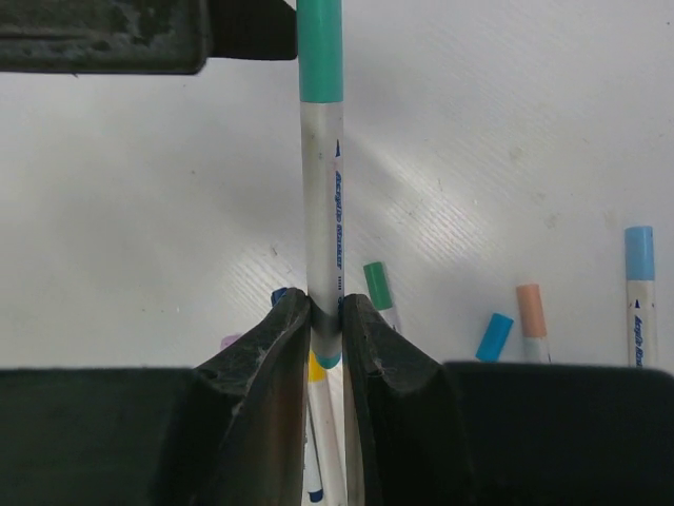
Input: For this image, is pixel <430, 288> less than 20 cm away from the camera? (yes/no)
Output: No
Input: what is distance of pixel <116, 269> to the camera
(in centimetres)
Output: Roughly 32.5 cm.
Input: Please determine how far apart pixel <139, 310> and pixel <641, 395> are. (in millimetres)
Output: Around 336 mm.
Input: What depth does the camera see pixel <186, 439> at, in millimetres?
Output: Its depth is about 32 mm.
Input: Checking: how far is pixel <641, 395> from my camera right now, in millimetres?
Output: About 32 mm.
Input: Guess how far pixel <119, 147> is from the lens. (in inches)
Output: Depth: 13.0 in.
